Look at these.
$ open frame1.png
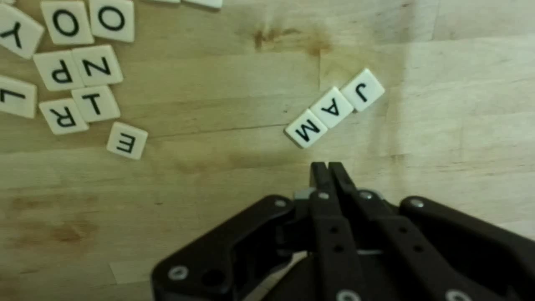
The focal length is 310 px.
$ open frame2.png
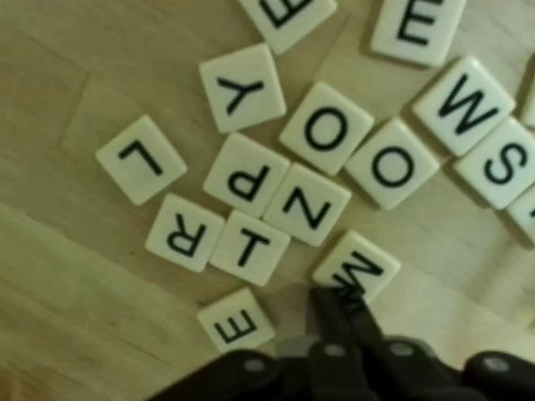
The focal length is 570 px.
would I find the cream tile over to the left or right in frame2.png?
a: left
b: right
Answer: b: right
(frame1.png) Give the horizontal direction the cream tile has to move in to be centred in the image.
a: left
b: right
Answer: b: right
